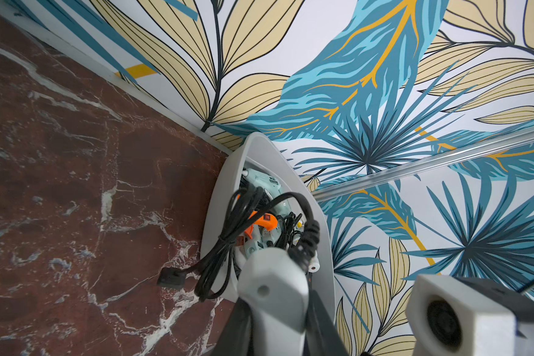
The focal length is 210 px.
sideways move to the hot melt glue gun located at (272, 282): Left: 2 mm.
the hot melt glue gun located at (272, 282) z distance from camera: 77 mm.
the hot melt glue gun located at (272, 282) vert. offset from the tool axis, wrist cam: Up: 22 mm.
